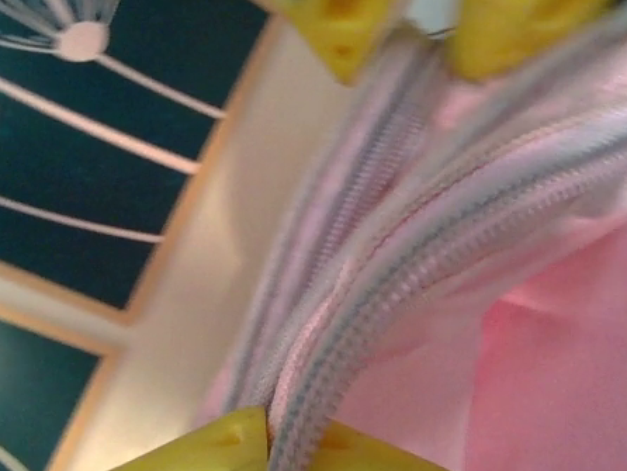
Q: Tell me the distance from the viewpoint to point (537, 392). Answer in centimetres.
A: 26.5cm
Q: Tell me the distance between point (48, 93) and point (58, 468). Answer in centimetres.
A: 32.6cm
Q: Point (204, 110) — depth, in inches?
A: 19.6in
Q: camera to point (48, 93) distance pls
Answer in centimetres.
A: 43.6cm
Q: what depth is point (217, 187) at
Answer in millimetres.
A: 510mm
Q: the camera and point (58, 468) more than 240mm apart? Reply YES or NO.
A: YES
